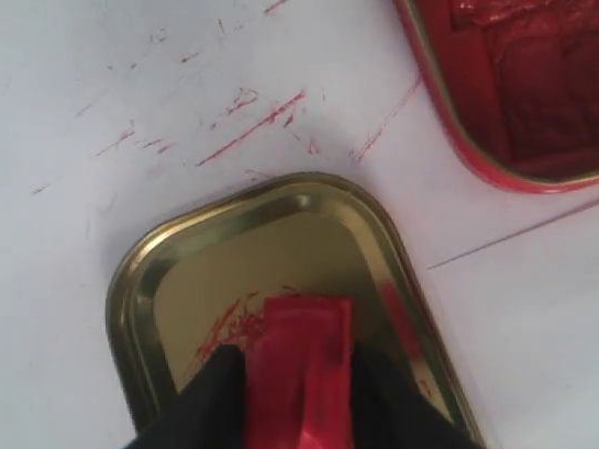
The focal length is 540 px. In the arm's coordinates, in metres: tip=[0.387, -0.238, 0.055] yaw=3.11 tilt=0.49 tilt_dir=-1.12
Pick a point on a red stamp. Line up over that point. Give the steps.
Red stamp: pixel (300, 384)
Spot straight below the gripper: (299, 382)
Gap right in the image ≈ 0.003 m
Gap up in the image ≈ 0.002 m
Image right, in the arm's axes = (cos(yaw), sin(yaw)) = (cos(3.11), sin(3.11)) = (-1.000, 0.032)
Image up, in the arm's axes = (-sin(yaw), cos(yaw)) = (-0.032, -1.000)
Move = gap right × image right + gap up × image up = 0.003 × (-1.000, 0.032) + 0.002 × (-0.032, -1.000) = (-0.003, -0.002) m
Goal = tip + move = (0.387, -0.238) + (-0.003, -0.002) = (0.384, -0.240) m
Length of the move = √((-0.003)² + (-0.002)²) = 0.004 m
Lined up already (within 0.02 m)? 0.004 < 0.02, so yes
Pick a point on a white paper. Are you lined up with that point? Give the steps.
White paper: pixel (569, 330)
Spot straight below the gripper: (299, 382)
Gap right in the image ≈ 0.064 m
Gap up in the image ≈ 0.010 m
Image right, in the arm's axes = (cos(yaw), sin(yaw)) = (cos(3.11), sin(3.11)) = (-1.000, 0.032)
Image up, in the arm's axes = (-sin(yaw), cos(yaw)) = (-0.032, -1.000)
Move = gap right × image right + gap up × image up = 0.064 × (-1.000, 0.032) + 0.010 × (-0.032, -1.000) = (-0.064, -0.008) m
Goal = tip + move = (0.387, -0.238) + (-0.064, -0.008) = (0.323, -0.246) m
Length of the move = √((-0.064)² + (-0.008)²) = 0.064 m
Lined up (within 0.02 m)? 0.064 ≥ 0.02, so no
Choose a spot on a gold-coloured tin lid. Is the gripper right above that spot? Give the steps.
Gold-coloured tin lid: pixel (122, 320)
Spot straight below the gripper: (299, 382)
Gap right in the image ≈ -0.060 m
Gap up in the image ≈ 0.010 m
Image right, in the arm's axes = (cos(yaw), sin(yaw)) = (cos(3.11), sin(3.11)) = (-1.000, 0.032)
Image up, in the arm's axes = (-sin(yaw), cos(yaw)) = (-0.032, -1.000)
Move = gap right × image right + gap up × image up = -0.060 × (-1.000, 0.032) + 0.010 × (-0.032, -1.000) = (0.060, -0.012) m
Goal = tip + move = (0.387, -0.238) + (0.060, -0.012) = (0.447, -0.250) m
Length of the move = √(0.060² + (-0.012)²) = 0.061 m
Lined up (within 0.02 m)? 0.061 ≥ 0.02, so no
